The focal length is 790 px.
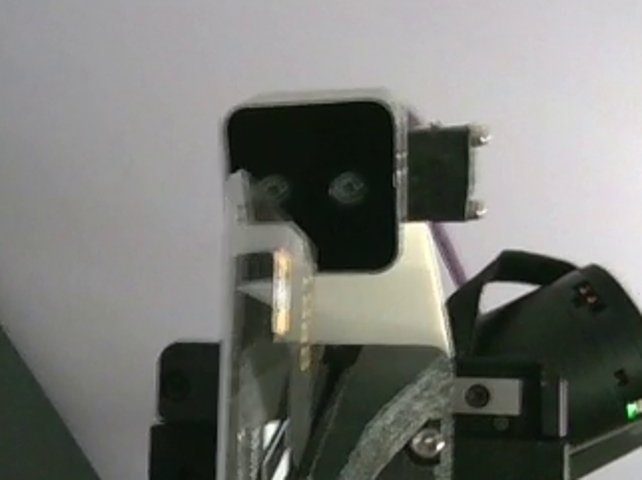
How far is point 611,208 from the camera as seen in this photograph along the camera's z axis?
2.438 feet

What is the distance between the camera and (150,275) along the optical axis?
0.781 m

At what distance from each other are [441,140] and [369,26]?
23.43 inches

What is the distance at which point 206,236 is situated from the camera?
0.775 metres

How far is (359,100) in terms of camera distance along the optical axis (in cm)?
18.4

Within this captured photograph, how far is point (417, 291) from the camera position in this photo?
179 millimetres

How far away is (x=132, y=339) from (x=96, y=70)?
27.1 cm

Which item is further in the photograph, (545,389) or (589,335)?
(589,335)

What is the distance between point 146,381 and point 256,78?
320 mm

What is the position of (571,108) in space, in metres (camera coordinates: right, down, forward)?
(0.222, -0.116, 0.744)

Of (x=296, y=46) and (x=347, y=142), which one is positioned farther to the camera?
(x=296, y=46)

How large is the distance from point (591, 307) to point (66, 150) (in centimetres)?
64.0

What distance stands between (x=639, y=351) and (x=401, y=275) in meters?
0.109

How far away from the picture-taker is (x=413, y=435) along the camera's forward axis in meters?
0.148

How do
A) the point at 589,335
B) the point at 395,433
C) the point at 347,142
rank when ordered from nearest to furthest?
1. the point at 395,433
2. the point at 347,142
3. the point at 589,335

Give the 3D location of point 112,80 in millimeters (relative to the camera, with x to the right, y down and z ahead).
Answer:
(-207, -157, 781)

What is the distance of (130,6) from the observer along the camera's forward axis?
77.8 centimetres

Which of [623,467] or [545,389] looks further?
[623,467]

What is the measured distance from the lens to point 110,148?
2.569 ft

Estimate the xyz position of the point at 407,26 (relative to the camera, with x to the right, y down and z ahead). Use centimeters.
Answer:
(7.7, -19.3, 75.4)

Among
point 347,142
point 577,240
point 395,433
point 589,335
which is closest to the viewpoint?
point 395,433

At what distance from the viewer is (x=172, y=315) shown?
781 mm

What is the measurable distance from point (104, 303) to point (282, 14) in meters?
0.331
